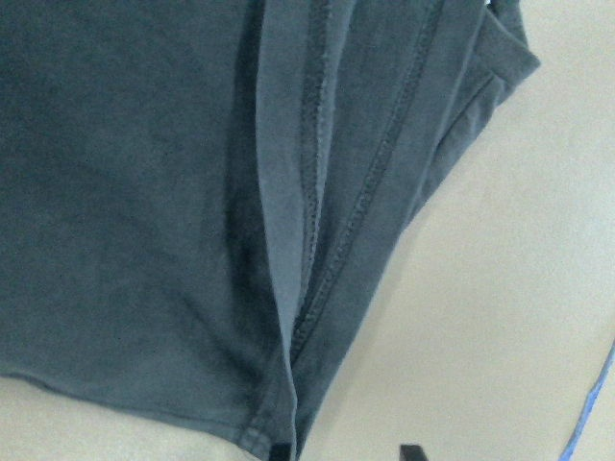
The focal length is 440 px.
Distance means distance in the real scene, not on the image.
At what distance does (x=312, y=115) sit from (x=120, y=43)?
66 mm

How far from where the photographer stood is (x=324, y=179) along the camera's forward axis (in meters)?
0.167

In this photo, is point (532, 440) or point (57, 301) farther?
point (532, 440)

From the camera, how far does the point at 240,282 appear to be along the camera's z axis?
0.162 metres

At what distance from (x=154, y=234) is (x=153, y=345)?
39mm

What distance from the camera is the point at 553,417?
0.254 meters

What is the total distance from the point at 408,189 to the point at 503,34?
74 mm

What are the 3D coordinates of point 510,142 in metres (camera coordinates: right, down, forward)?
(0.096, -0.041, 0.211)

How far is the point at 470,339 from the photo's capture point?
0.220 m

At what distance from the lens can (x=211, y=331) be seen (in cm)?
16.2

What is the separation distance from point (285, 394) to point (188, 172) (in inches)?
3.61

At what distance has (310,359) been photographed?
179mm

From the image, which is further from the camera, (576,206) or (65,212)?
(576,206)

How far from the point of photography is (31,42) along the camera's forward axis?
12.8 cm

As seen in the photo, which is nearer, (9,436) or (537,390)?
(9,436)

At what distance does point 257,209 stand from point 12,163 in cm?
7.6

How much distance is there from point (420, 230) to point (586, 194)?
0.107 metres

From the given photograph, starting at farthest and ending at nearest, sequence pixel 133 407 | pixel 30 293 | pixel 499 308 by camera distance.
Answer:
pixel 499 308
pixel 133 407
pixel 30 293

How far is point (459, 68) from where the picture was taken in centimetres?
17.8

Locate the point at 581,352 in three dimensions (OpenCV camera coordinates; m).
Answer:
(0.157, 0.071, 0.255)

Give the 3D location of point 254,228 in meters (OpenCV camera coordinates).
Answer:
(-0.020, 0.000, 0.161)

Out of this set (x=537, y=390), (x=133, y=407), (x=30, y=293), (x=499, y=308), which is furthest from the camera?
(x=537, y=390)

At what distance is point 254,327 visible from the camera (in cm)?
16.7
